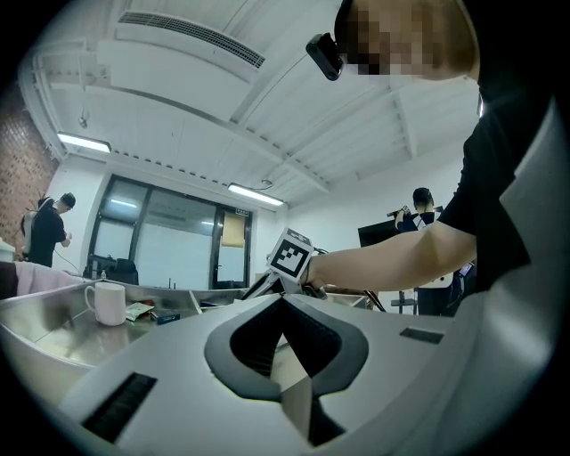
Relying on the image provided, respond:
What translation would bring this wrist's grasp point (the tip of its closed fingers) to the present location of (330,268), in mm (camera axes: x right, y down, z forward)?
(82, 27, 135)

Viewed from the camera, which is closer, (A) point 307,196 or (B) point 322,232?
(B) point 322,232

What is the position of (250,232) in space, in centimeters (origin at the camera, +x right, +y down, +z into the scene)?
(-92.6, 16.7, 362.8)

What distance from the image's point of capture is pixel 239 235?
11.132ft

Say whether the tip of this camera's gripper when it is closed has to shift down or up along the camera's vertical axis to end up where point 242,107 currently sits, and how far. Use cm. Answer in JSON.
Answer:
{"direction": "up", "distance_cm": 155.0}

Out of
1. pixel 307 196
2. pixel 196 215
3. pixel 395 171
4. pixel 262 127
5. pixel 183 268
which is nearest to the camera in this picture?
pixel 262 127

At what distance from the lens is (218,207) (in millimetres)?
3189

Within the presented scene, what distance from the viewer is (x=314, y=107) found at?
133.6cm

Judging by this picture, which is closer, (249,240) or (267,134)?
(267,134)

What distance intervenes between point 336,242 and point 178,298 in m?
2.75

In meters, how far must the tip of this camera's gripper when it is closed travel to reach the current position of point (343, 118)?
2.12

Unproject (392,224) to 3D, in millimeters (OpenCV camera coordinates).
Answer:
(1483, -27, 1558)

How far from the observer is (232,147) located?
1.92 meters

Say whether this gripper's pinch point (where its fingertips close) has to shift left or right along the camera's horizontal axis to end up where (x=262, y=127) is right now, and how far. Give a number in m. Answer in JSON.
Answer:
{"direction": "left", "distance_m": 0.322}

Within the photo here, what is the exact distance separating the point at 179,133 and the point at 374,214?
3.54 meters

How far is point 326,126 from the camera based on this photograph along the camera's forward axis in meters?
1.61

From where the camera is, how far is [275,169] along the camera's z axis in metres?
2.41

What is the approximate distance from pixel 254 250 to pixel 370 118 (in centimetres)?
353.1

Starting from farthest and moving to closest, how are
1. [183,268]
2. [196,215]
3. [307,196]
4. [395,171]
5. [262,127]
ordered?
1. [307,196]
2. [196,215]
3. [183,268]
4. [395,171]
5. [262,127]

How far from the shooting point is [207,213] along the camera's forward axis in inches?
118.03

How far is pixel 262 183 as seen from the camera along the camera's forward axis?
118.90 inches

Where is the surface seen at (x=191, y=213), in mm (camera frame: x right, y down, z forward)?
(-2146, -312, 2725)

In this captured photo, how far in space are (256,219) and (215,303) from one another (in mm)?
3198

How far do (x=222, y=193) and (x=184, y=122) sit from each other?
1.74 meters

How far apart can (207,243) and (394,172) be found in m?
4.22

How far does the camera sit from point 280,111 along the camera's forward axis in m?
1.42

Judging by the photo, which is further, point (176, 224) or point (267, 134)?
point (176, 224)
